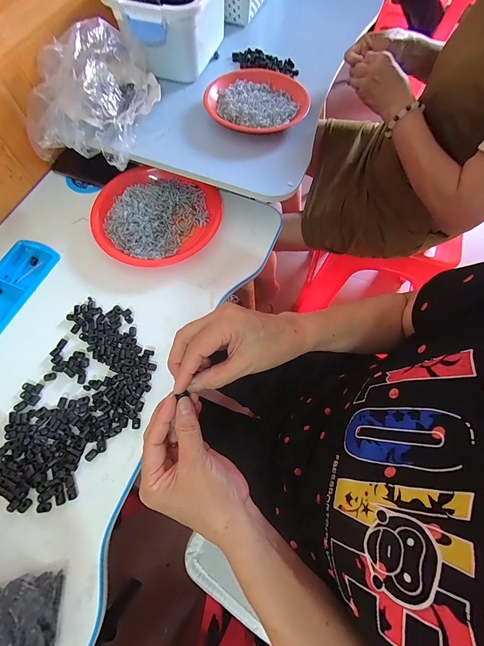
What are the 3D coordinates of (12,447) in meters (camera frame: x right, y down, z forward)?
(-0.313, 0.170, 0.397)

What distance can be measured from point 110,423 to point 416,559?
1.213 ft

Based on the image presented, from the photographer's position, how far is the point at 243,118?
54.2 cm

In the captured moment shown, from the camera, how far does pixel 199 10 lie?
541 mm

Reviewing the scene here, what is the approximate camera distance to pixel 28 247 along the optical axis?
54.2 cm

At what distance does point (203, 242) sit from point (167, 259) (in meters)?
0.073

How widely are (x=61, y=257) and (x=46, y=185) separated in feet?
0.638

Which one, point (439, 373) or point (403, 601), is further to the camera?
point (439, 373)

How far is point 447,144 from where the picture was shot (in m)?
0.564

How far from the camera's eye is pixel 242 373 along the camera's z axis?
0.854ft

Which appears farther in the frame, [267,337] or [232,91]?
[232,91]

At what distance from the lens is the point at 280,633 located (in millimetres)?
233

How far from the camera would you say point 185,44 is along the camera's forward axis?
1.862 feet

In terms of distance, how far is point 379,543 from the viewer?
21.1 centimetres

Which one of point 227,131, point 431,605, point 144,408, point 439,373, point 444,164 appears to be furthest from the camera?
point 227,131

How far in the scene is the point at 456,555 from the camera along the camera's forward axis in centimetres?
17.3

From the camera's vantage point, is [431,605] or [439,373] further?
[439,373]

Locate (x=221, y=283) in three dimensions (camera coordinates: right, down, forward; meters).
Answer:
(-0.036, -0.069, 0.504)

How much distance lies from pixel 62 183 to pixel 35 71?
18.6 centimetres

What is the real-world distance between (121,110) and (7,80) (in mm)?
185

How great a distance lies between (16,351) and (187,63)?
0.644 m

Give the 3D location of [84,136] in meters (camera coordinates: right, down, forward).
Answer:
(-0.285, -0.336, 0.527)

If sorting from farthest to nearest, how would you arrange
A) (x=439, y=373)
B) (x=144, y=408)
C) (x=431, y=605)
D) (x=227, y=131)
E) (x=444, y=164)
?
(x=227, y=131)
(x=444, y=164)
(x=144, y=408)
(x=439, y=373)
(x=431, y=605)
